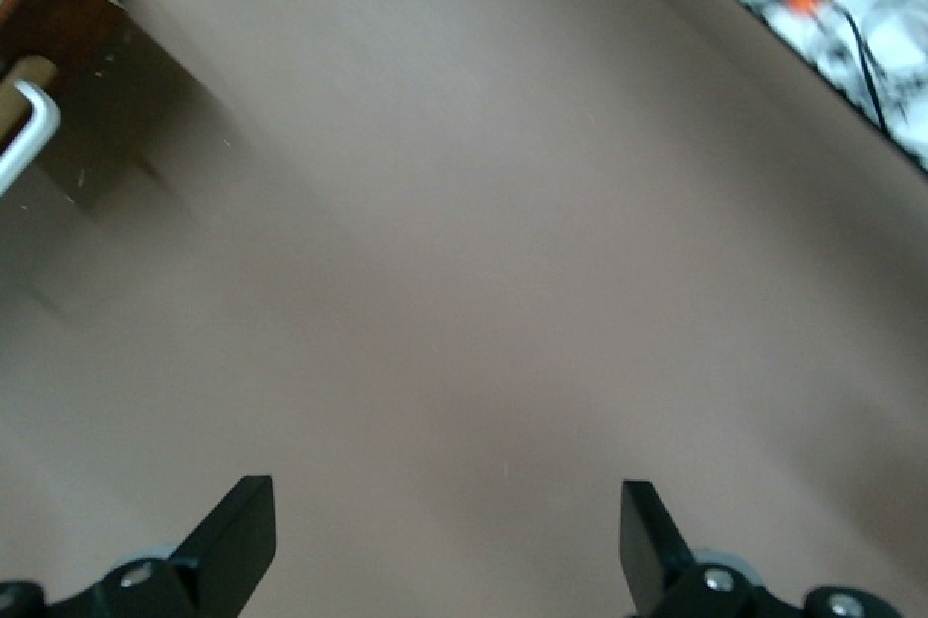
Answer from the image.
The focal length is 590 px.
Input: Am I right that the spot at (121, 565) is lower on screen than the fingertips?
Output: Yes.
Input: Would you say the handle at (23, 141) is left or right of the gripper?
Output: Left.
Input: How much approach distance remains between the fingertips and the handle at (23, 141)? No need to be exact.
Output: 276 millimeters.
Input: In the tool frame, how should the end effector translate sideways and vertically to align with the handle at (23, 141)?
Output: 323 millimeters left / 129 millimeters up.
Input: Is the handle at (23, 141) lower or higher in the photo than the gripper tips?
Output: Higher.
